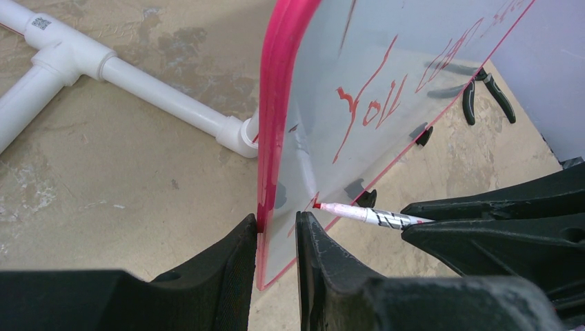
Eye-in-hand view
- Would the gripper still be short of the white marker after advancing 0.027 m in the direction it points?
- No.
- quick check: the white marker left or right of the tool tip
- right
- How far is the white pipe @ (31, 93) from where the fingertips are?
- I'd put it at 0.260 m.
